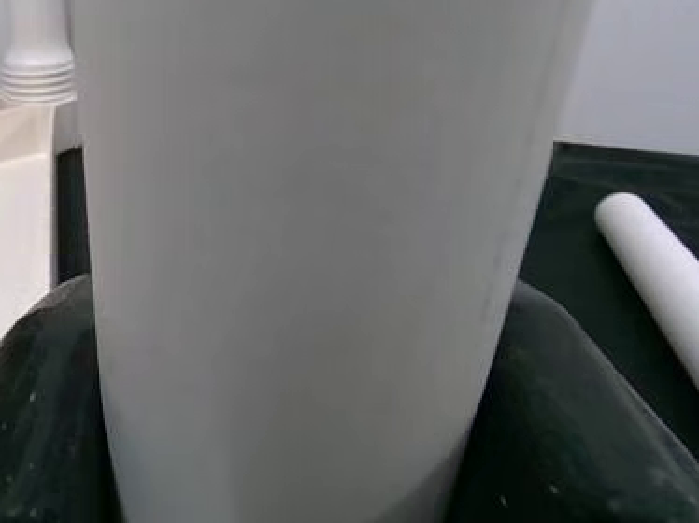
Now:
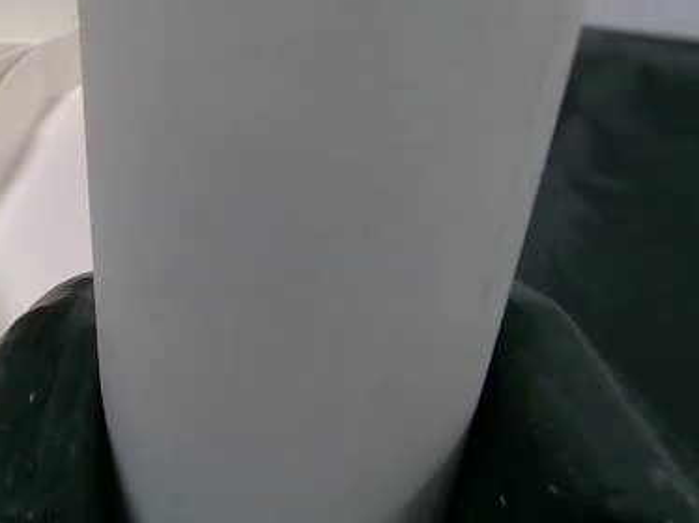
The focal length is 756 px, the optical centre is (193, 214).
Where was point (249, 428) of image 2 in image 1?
out of view
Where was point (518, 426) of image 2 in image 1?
on the gripper
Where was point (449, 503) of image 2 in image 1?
on the gripper
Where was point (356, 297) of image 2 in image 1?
out of view
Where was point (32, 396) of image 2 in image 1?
on the gripper
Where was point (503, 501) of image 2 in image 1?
on the gripper
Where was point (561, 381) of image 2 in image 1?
on the gripper
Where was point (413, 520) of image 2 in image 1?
on the gripper
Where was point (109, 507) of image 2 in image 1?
on the gripper
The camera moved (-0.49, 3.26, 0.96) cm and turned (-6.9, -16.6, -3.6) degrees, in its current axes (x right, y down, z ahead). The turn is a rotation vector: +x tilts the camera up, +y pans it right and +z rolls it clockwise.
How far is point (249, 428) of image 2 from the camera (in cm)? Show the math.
In image 1: out of view, so can't triangulate
Depth by eye ≈ 5.9 cm
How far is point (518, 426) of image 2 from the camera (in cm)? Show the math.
In image 1: it moves with the camera, so can't triangulate
Depth by eye ≈ 5.9 cm
